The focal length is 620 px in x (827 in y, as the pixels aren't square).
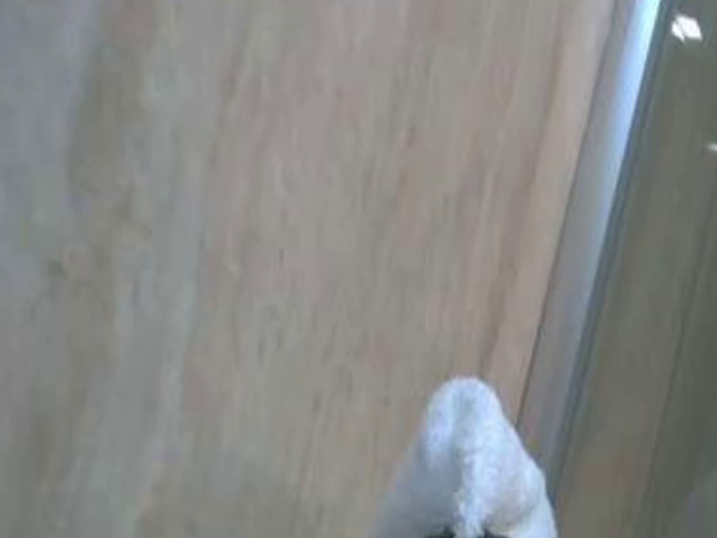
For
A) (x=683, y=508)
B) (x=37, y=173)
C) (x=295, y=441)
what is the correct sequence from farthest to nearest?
(x=683, y=508) → (x=295, y=441) → (x=37, y=173)

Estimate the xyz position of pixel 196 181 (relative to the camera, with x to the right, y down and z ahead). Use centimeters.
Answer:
(-6.9, -2.8, 28.7)

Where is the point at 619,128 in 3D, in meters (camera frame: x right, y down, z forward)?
(0.226, -0.092, 0.521)

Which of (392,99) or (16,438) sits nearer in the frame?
(16,438)

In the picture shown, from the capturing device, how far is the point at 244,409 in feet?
1.061

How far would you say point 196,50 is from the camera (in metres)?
0.278

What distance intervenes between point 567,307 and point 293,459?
282mm

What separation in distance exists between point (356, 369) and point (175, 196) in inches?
5.53

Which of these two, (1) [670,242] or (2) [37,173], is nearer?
(2) [37,173]

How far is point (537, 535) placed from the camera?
0.188 metres

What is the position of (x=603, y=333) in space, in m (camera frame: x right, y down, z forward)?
(0.215, 0.041, 0.517)

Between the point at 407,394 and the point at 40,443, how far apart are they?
0.733ft

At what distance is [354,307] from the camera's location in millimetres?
366

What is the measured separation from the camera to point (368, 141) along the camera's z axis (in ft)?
1.159

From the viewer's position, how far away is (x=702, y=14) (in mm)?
522

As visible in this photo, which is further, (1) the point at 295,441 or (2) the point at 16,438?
(1) the point at 295,441

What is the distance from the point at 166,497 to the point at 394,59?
21.1cm

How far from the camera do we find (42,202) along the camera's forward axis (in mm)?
246

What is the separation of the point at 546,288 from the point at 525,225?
63 millimetres

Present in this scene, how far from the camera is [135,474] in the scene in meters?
0.287

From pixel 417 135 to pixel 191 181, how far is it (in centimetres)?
14.9

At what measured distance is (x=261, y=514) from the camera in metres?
0.343

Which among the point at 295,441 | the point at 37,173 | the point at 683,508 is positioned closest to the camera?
the point at 37,173
